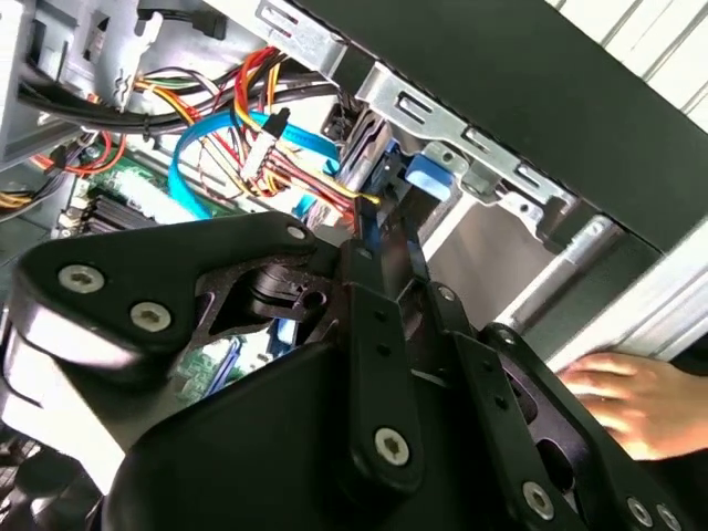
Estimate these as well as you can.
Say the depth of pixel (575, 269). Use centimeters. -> Somewhere near 16.0 cm.
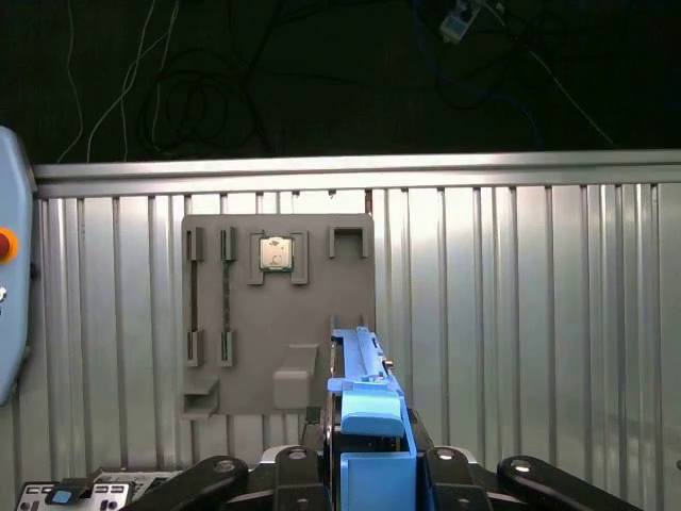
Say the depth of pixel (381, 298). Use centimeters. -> Somewhere near 46.4 cm.
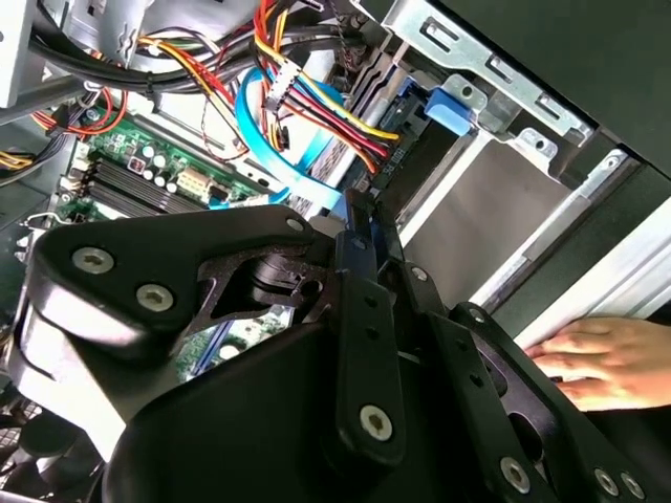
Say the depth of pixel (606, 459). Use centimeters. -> Somewhere near 8.5 cm.
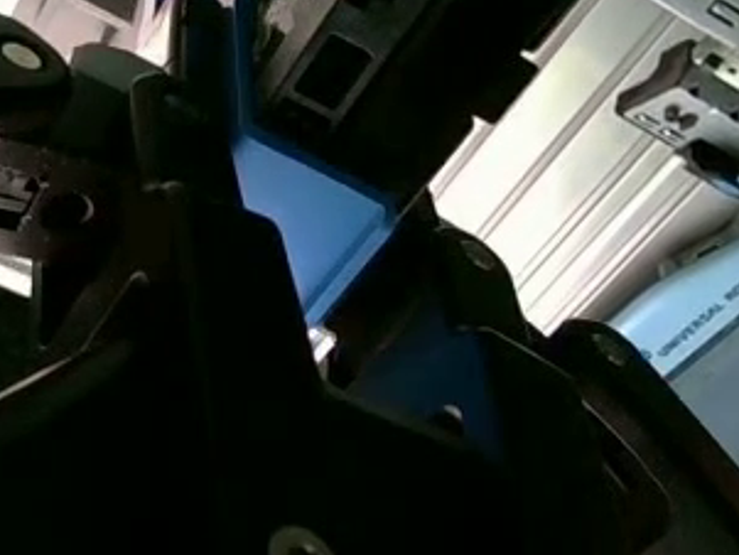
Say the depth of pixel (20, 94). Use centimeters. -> Somewhere near 9.8 cm.
